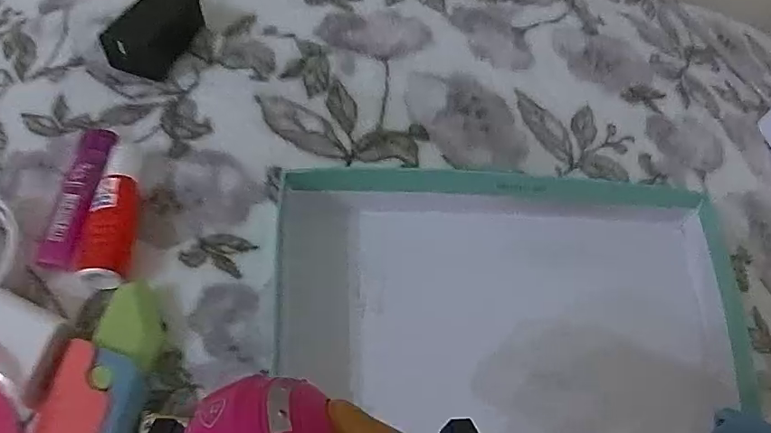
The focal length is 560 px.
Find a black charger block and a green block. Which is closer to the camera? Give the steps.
Black charger block: at (157, 29), depth ≈ 28.6 cm
Green block: at (131, 326), depth ≈ 23.8 cm
Depths: 23.8 < 28.6
Closer to the camera: green block
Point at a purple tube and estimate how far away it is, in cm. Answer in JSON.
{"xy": [56, 249], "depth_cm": 25.7}
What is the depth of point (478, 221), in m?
0.272
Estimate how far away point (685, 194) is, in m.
0.252
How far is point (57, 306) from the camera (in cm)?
25.6
